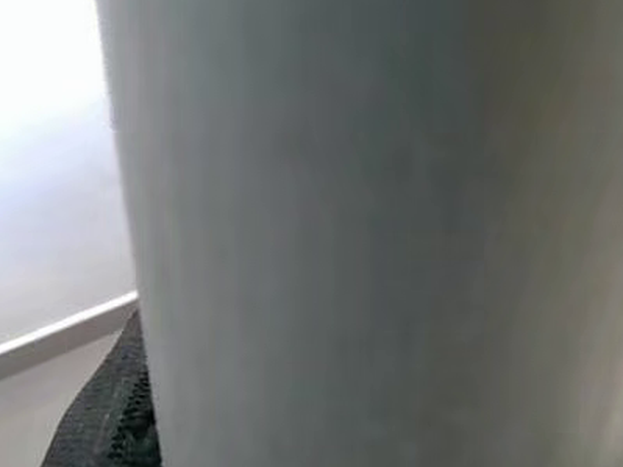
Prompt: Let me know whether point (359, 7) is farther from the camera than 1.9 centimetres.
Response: Yep

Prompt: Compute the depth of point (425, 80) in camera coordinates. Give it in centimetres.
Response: 4.1 centimetres

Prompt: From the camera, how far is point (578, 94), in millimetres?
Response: 42 millimetres

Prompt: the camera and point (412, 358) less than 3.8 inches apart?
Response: Yep

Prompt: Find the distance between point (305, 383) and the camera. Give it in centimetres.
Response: 5.1 centimetres

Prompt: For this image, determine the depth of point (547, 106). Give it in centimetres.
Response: 4.2 centimetres

